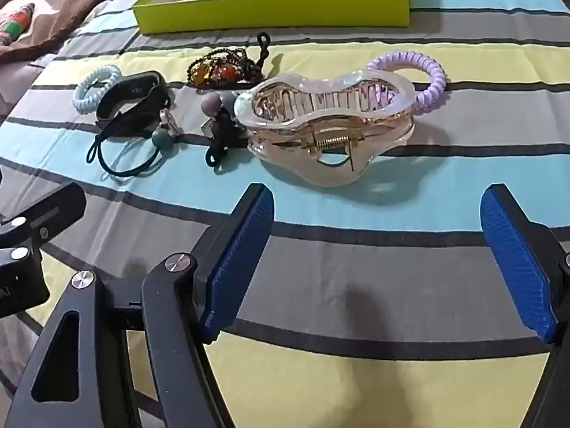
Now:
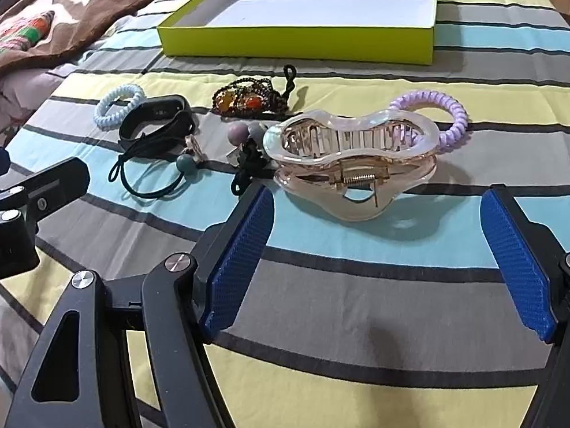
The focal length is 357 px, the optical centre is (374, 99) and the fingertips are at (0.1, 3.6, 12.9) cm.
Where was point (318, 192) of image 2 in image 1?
[292, 158]
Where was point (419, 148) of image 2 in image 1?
[394, 107]
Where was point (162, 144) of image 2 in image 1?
[138, 121]
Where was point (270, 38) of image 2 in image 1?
[245, 8]
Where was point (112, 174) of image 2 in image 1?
[90, 156]
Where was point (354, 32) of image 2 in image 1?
out of view
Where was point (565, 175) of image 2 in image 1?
[550, 134]
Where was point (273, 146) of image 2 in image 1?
[244, 112]
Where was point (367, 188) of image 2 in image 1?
[341, 151]
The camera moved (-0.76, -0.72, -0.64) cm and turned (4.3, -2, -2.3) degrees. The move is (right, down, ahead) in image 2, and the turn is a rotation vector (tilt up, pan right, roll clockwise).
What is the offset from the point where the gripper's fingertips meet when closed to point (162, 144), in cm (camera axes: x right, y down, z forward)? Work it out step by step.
In image 1: (138, 121)
Lens distortion: too large to triangulate
Depth: about 21.8 cm
Right of the camera: about -15.0 cm
Down from the camera: about 3.2 cm
From the fingertips = (right, down, depth) - fingertips = (-15.0, 3.2, 21.8) - (0.1, 3.6, 12.9) = (-15.1, -0.4, 8.9) cm
Would closing now pinch that exact spot? no
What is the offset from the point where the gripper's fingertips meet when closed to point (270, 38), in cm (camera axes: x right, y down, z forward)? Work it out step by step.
In image 1: (245, 8)
Lens distortion: small
With the camera's turn undone = (245, 8) rotated by (-4.3, 2, 2.3) degrees = (264, 32)
Parallax in x = 264 - 270 = -6 px, too small to triangulate
Depth: about 29.5 cm
Right of the camera: about -9.0 cm
Down from the camera: about -5.2 cm
From the fingertips = (right, down, depth) - fingertips = (-9.0, -5.2, 29.5) - (0.1, 3.6, 12.9) = (-9.1, -8.8, 16.6) cm
Would closing now pinch that exact spot? no
